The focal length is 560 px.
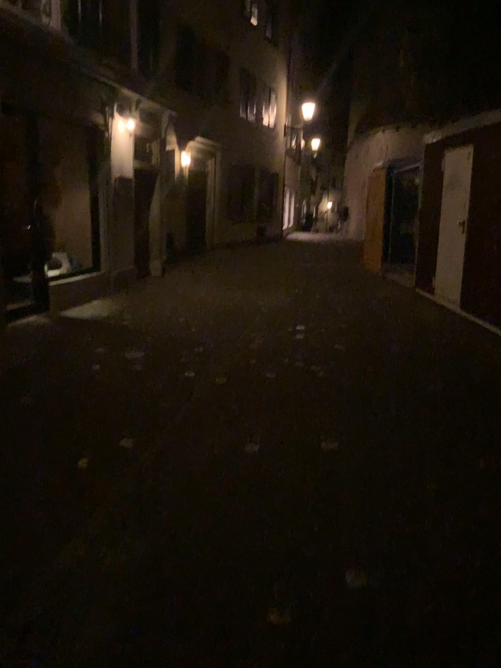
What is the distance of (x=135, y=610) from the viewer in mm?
2010

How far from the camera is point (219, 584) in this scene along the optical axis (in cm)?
215

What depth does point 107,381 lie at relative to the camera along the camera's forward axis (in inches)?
167

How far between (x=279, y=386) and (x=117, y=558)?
2.21 m

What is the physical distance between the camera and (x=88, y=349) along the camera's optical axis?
16.1 ft

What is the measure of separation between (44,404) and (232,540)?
6.19 feet

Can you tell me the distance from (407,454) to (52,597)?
1.99 m

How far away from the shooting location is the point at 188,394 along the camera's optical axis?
4117mm

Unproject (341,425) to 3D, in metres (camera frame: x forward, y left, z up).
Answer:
(3.57, -0.59, -0.63)

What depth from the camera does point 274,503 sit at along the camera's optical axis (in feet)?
8.77

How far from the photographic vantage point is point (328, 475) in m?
2.94

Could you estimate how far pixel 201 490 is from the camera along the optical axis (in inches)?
110

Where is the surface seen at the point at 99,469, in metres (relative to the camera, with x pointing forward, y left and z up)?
(2.97, 0.80, -0.76)

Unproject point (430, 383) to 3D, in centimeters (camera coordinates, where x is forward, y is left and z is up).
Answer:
(434, -141, -44)

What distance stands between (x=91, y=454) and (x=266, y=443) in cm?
100

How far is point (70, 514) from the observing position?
2.58 meters
